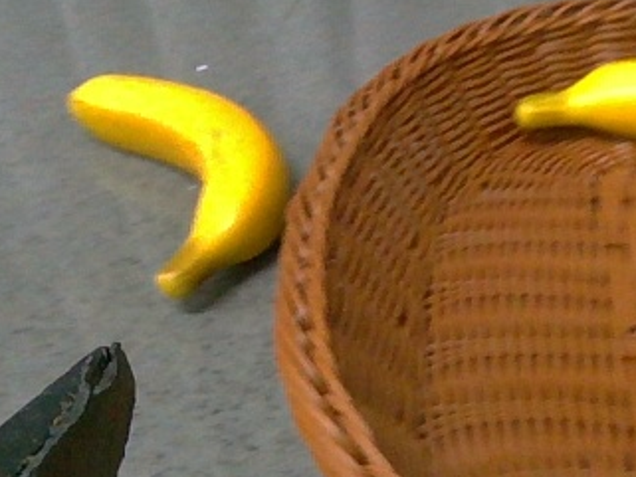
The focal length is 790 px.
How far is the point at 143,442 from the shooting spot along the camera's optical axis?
28.6 centimetres

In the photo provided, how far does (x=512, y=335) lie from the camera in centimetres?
28.6

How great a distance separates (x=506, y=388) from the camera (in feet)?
0.880

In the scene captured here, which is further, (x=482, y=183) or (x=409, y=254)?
(x=482, y=183)

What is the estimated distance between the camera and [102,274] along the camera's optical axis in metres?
0.361

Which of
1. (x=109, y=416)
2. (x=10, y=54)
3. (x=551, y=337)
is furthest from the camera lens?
(x=10, y=54)

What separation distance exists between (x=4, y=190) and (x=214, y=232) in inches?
6.06

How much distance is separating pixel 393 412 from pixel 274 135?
8.92 inches

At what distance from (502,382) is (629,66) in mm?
180

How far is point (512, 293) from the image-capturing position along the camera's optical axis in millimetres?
303

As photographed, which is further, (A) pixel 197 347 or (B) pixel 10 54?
(B) pixel 10 54

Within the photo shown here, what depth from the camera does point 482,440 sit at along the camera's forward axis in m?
0.254

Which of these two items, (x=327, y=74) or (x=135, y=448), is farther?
(x=327, y=74)

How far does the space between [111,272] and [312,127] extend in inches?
5.66

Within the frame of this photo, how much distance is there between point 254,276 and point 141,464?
0.321ft

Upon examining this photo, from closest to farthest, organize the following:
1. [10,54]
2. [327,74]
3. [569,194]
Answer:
[569,194] < [327,74] < [10,54]

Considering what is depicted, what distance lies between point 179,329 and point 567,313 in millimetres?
154

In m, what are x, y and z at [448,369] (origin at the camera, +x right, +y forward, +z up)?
(0.046, 0.278, -0.045)

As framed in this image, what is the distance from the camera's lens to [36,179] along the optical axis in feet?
1.418

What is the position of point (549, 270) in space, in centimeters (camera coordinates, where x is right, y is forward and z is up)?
(9.3, 31.2, -1.3)

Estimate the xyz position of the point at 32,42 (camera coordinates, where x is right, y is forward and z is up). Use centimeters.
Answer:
(-21.0, 58.5, 14.6)

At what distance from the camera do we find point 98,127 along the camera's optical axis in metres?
0.436

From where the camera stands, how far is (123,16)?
1.999 ft
